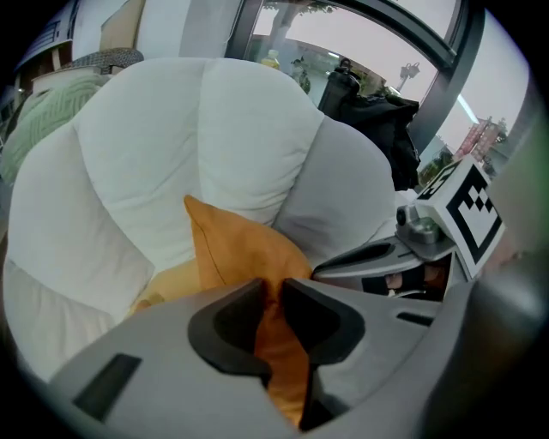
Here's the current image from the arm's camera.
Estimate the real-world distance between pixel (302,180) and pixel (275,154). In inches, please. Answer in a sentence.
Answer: The segment joining pixel (302,180) and pixel (275,154) has a length of 2.6 in.
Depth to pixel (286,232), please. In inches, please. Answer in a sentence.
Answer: The depth of pixel (286,232) is 9.7 in.
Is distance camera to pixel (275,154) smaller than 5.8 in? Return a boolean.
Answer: False
